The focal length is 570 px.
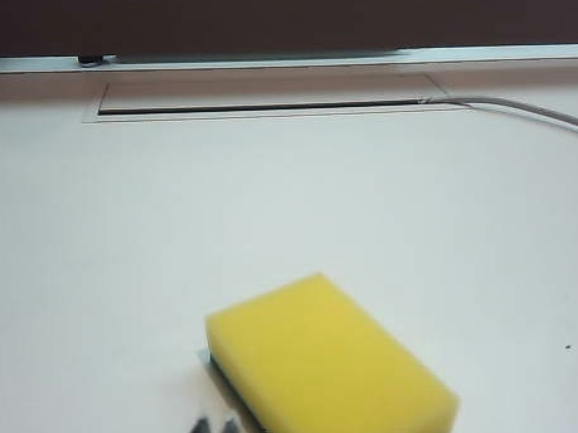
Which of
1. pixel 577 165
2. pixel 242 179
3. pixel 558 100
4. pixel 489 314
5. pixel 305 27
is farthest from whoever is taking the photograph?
pixel 305 27

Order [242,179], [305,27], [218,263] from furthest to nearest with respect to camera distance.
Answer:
[305,27] → [242,179] → [218,263]

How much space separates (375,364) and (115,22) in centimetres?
54.1

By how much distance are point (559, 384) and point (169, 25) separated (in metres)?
0.55

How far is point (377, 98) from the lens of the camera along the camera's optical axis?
2.059ft

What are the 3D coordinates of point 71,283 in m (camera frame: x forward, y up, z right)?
(0.351, -0.042, -0.135)

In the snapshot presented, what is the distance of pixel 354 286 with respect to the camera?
35.7cm

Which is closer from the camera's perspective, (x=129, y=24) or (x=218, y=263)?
(x=218, y=263)

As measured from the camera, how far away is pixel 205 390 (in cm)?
28.4

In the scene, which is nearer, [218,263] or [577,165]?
[218,263]

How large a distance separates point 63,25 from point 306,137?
0.33 m

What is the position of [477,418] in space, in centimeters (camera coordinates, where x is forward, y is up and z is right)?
(27.7, -9.7, 9.0)

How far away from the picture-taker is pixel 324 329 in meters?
0.28

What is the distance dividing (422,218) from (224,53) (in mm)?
374

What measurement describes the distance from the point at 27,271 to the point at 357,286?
8.22 inches

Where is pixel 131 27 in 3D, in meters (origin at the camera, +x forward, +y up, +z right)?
(0.658, 0.219, -0.182)

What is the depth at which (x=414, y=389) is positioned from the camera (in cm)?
25.1

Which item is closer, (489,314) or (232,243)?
(489,314)

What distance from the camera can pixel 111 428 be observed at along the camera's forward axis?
26.4 centimetres

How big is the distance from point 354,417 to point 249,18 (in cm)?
53.8

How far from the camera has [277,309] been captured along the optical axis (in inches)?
11.47

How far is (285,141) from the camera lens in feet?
1.75

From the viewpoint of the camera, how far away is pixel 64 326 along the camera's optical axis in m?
0.32
